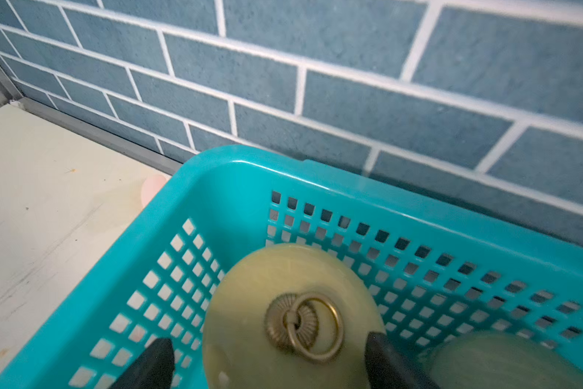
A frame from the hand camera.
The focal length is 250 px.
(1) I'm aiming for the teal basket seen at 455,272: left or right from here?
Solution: right
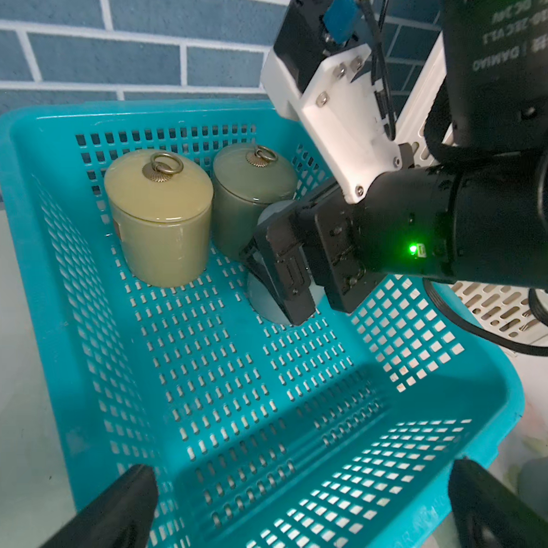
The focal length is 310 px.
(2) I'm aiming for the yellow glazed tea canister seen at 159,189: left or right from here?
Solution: left
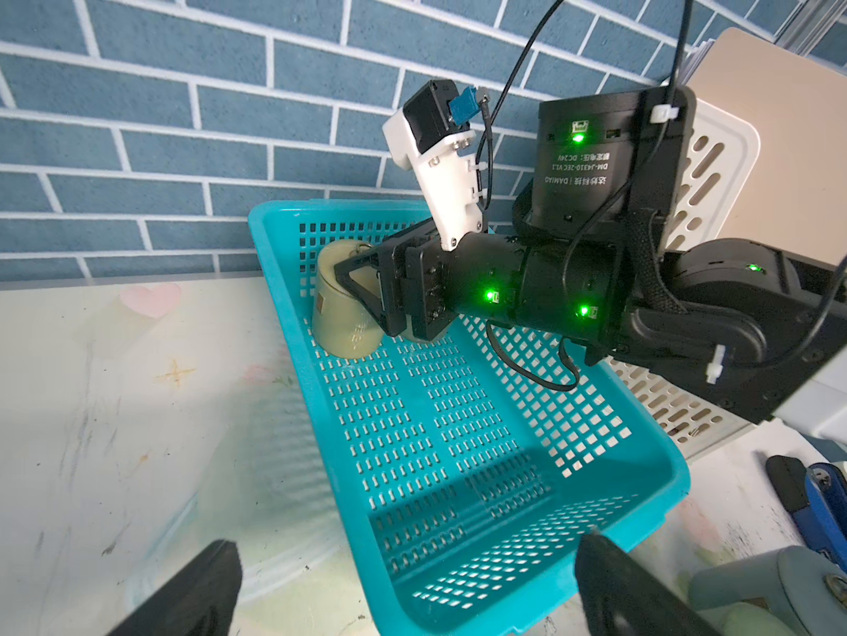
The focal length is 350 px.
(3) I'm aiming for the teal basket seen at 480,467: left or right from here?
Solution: right
